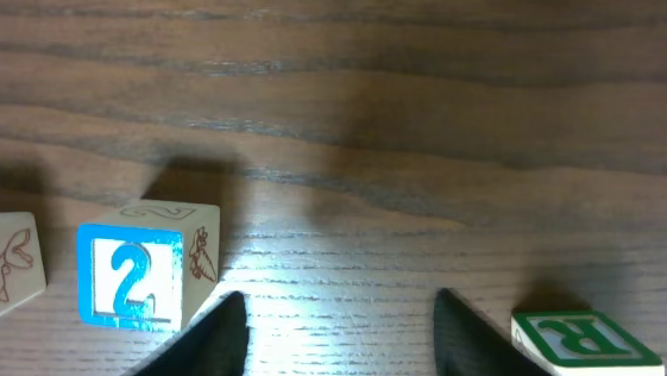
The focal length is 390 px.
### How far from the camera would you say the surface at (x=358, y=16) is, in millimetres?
It's about 119 mm away.

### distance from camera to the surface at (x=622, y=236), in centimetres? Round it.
Close to 13 cm.

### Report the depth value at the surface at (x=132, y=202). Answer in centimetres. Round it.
Estimated at 13 cm.

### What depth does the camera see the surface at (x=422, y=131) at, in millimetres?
Approximately 125 mm.

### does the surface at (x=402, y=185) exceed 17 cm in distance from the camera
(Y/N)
N

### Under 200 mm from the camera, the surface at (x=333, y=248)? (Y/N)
Y

